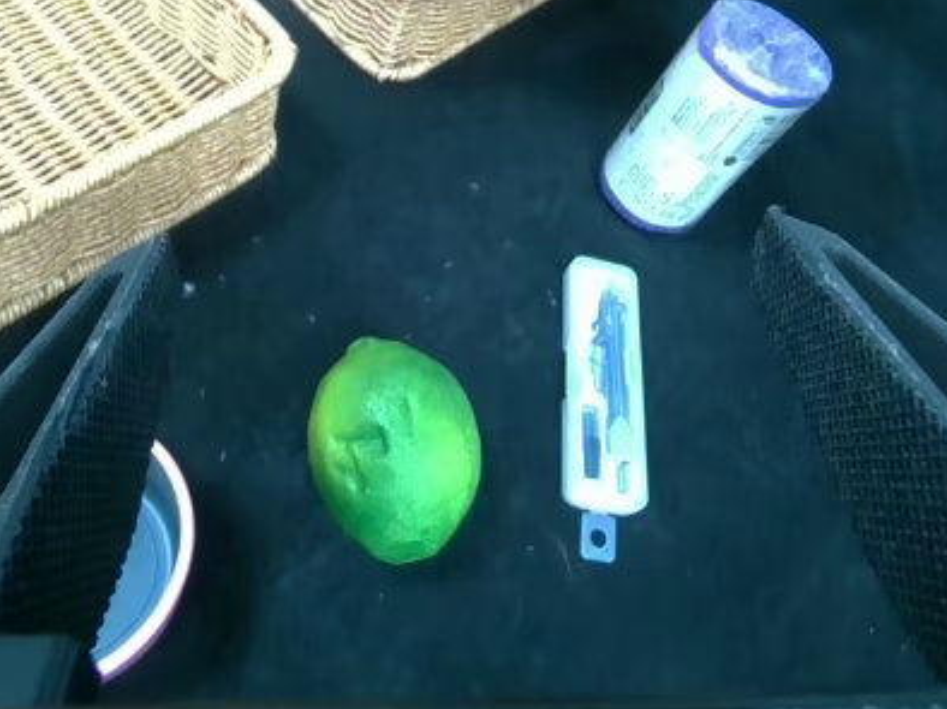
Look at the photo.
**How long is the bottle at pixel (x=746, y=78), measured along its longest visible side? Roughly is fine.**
I'd put the bottle at pixel (x=746, y=78) at 12 centimeters.

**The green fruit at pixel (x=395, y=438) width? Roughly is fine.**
7 centimeters or so.

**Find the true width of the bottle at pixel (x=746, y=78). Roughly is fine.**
6 centimeters, roughly.

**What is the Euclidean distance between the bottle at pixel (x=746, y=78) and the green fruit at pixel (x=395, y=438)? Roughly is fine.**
About 22 centimeters, straight-line.

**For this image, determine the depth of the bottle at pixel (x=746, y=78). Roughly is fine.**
Somewhere near 34 centimeters.

